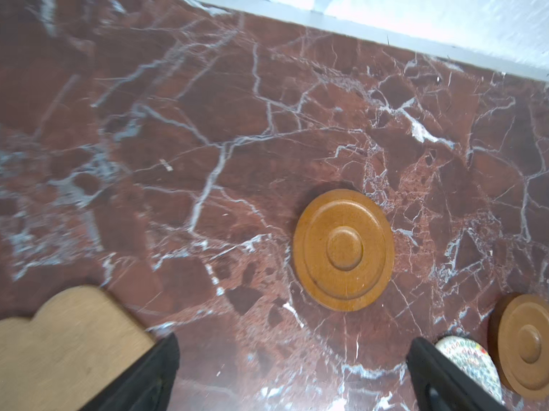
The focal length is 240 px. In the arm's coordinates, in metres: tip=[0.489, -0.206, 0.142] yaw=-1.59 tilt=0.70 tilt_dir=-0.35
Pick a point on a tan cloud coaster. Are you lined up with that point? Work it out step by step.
Tan cloud coaster: pixel (26, 372)
Spot straight below the gripper: (251, 303)
Offset right in the picture ≈ -0.151 m
Offset up in the picture ≈ -0.036 m
Picture right, in the arm's axes = (cos(yaw), sin(yaw)) = (cos(-1.59), sin(-1.59)) = (-0.019, -1.000)
Picture up, in the arm's axes = (-sin(yaw), cos(yaw)) = (1.000, -0.019)
Move = offset right × picture right + offset up × picture up = -0.151 × (-0.019, -1.000) + (-0.036) × (1.000, -0.019) = (-0.033, 0.152) m
Goal = tip + move = (0.489, -0.206) + (-0.033, 0.152) = (0.456, -0.054) m
Length of the move = √((-0.033)² + 0.152²) = 0.156 m
Lined up (within 0.02 m)? 0.156 ≥ 0.02, so no
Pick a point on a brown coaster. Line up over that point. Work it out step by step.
Brown coaster: pixel (342, 236)
Spot straight below the gripper: (251, 303)
Offset right in the picture ≈ 0.088 m
Offset up in the picture ≈ 0.056 m
Picture right, in the arm's axes = (cos(yaw), sin(yaw)) = (cos(-1.59), sin(-1.59)) = (-0.019, -1.000)
Picture up, in the arm's axes = (-sin(yaw), cos(yaw)) = (1.000, -0.019)
Move = offset right × picture right + offset up × picture up = 0.088 × (-0.019, -1.000) + 0.056 × (1.000, -0.019) = (0.054, -0.089) m
Goal = tip + move = (0.489, -0.206) + (0.054, -0.089) = (0.543, -0.295) m
Length of the move = √(0.054² + (-0.089)²) = 0.104 m
Lined up to begin with (within 0.02 m)? 0.104 ≥ 0.02, so no
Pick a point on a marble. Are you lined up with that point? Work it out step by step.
Marble: pixel (153, 129)
Spot straight below the gripper: (251, 303)
Offset right in the picture ≈ -0.090 m
Offset up in the picture ≈ 0.140 m
Picture right, in the arm's axes = (cos(yaw), sin(yaw)) = (cos(-1.59), sin(-1.59)) = (-0.019, -1.000)
Picture up, in the arm's axes = (-sin(yaw), cos(yaw)) = (1.000, -0.019)
Move = offset right × picture right + offset up × picture up = -0.090 × (-0.019, -1.000) + 0.140 × (1.000, -0.019) = (0.142, 0.087) m
Goal = tip + move = (0.489, -0.206) + (0.142, 0.087) = (0.631, -0.119) m
Length of the move = √(0.142² + 0.087²) = 0.167 m
Lined up (within 0.02 m)? 0.167 ≥ 0.02, so no
